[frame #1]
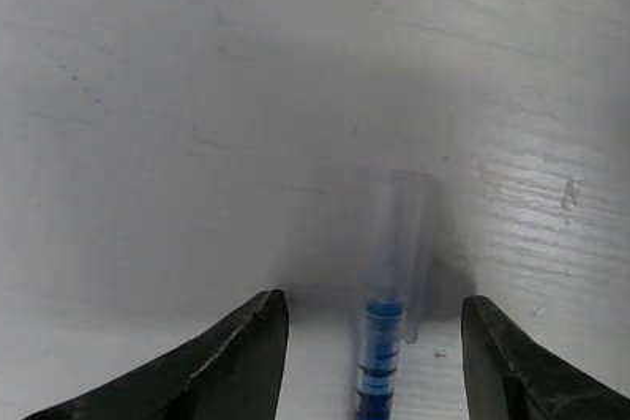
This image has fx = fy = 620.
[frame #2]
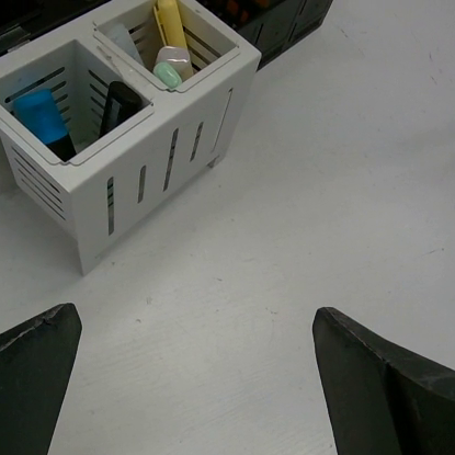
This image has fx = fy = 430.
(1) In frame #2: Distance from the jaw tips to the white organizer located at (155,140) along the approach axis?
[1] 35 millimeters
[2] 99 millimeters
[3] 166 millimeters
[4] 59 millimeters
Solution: 3
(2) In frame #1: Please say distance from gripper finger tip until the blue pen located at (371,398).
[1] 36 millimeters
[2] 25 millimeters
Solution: 2
